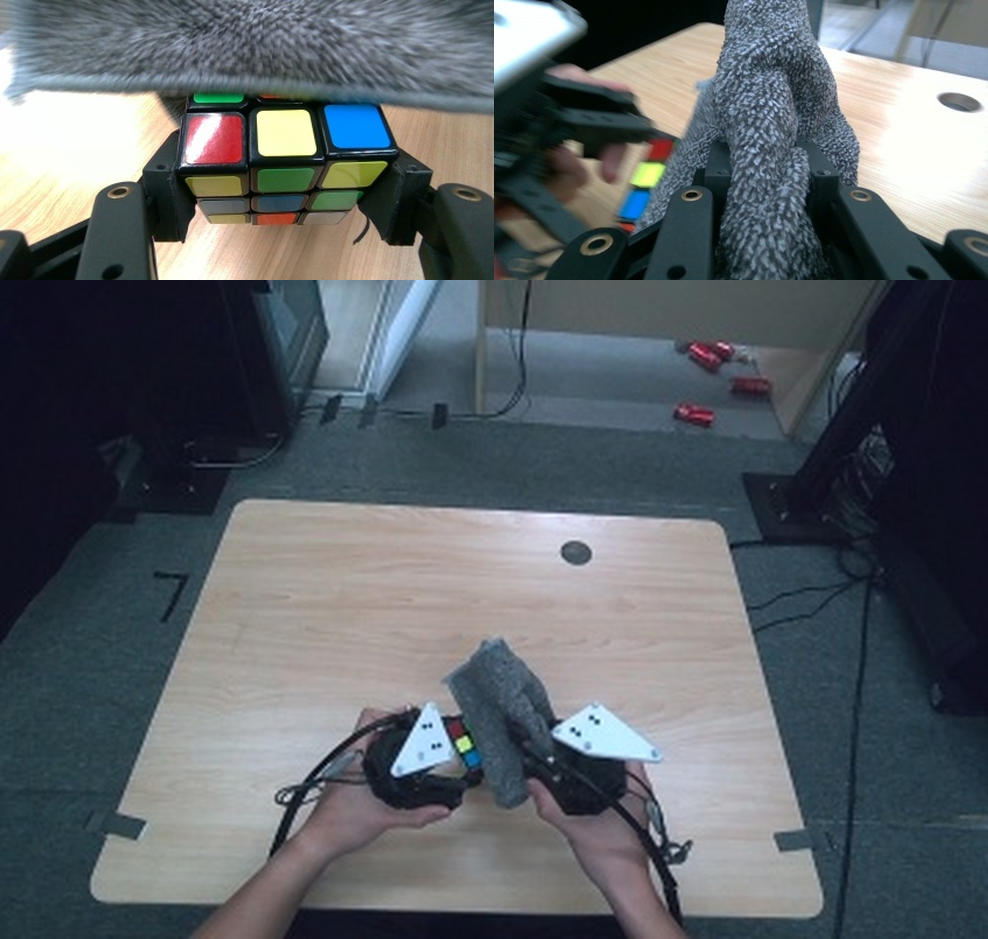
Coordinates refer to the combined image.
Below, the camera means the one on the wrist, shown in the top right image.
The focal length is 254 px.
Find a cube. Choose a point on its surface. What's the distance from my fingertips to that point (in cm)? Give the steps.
Where the fingertips would meet: at (760, 154), depth ≈ 11.2 cm
Cube: at (646, 174), depth ≈ 13.6 cm
Ahead = object depth - fingertip depth = 13.6 - 11.2 = 2.4 cm
Right of the fingertips ≈ -5.9 cm
Down from the fingertips ≈ 1.2 cm
Distance = sqrt(ahead^2 + right^2 + down^2) = sqrt(2.4^2 + (-5.9)^2 + 1.2^2) = 6.5 cm
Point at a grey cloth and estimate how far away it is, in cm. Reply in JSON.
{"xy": [774, 117], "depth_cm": 7.8}
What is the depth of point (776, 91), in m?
0.08
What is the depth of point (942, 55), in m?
1.26
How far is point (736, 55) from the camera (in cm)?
8.6
